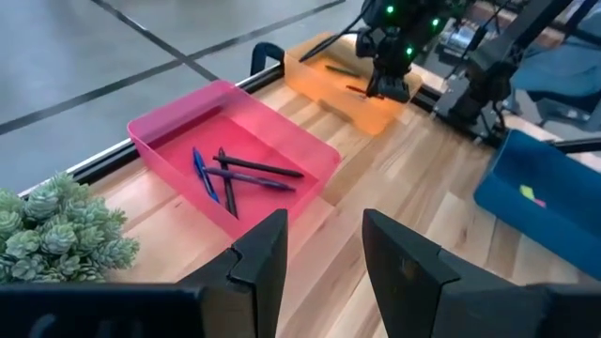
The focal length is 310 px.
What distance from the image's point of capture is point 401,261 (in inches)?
2.96

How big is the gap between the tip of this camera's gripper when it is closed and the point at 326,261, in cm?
31.7

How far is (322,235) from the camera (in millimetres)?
435

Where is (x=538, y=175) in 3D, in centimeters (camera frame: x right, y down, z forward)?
(46.5, 0.6, 59.3)

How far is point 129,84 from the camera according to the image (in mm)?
1922

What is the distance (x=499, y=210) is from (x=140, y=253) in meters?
0.551

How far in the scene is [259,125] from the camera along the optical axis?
524 millimetres

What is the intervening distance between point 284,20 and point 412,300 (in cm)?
327.1

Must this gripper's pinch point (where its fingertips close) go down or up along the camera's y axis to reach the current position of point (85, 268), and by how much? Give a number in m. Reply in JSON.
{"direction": "down", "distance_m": 0.063}

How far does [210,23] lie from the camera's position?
8.698ft

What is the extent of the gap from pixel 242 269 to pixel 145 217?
392mm

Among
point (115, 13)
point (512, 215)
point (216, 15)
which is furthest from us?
point (216, 15)

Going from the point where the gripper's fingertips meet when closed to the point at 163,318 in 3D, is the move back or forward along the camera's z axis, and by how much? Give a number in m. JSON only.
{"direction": "back", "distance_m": 0.074}

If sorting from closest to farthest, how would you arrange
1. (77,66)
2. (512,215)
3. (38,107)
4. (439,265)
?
(439,265) < (512,215) < (38,107) < (77,66)

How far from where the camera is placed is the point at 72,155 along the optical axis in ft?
4.910

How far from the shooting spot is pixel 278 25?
286.4cm

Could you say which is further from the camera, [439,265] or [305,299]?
[305,299]

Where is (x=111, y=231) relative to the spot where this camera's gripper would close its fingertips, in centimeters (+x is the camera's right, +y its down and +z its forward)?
(-18.5, 3.5, 16.6)

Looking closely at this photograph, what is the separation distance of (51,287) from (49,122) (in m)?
2.061

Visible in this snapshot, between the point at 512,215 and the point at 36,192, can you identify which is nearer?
the point at 36,192

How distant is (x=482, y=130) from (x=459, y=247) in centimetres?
31.2

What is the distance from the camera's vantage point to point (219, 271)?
0.063m

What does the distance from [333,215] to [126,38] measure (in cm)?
248.4

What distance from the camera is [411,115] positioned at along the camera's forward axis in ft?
2.221

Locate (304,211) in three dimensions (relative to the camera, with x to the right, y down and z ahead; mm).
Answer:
(3, 59, 455)

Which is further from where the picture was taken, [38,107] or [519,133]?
[38,107]

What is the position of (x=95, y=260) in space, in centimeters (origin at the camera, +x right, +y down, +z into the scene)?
(-18.1, 7.7, 26.2)
